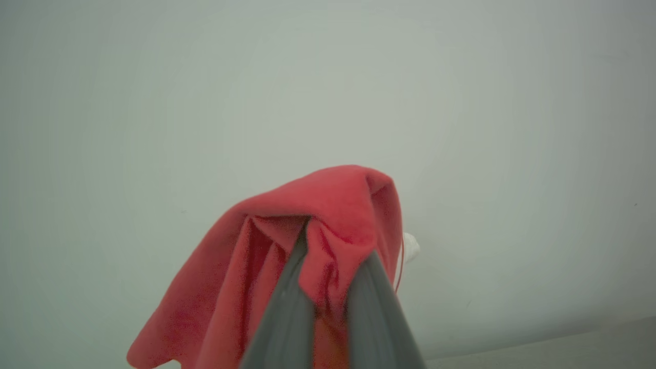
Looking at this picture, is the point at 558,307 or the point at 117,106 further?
the point at 558,307

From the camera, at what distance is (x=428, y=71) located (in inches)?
16.47

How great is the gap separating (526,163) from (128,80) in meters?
0.721

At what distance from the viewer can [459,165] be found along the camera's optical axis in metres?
0.460

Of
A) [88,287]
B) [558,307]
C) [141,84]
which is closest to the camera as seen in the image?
[141,84]

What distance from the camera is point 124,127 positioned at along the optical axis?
1.327 feet

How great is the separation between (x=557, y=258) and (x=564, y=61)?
1.306 feet

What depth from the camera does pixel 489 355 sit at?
0.445 metres

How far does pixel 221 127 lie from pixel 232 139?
0.086 feet

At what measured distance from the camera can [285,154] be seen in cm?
43.3

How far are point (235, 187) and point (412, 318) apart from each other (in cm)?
46.1

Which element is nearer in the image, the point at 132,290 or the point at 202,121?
the point at 202,121

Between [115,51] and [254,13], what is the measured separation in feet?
0.794

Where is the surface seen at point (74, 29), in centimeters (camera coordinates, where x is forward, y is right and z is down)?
(38.2, -42.8, -27.8)

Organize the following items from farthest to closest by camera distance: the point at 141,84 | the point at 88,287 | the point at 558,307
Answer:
1. the point at 558,307
2. the point at 88,287
3. the point at 141,84

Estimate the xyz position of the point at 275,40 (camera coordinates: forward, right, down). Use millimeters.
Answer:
(395, -88, -252)

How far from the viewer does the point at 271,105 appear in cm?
41.3

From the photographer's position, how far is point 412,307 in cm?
53.5

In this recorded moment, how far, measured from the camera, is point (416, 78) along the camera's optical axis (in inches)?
16.52

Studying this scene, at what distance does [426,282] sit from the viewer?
1.707 ft

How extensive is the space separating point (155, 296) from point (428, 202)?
1.861ft

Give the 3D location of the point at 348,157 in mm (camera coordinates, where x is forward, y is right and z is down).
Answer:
(442, 32, -70)

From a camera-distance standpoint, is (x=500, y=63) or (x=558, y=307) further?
(x=558, y=307)
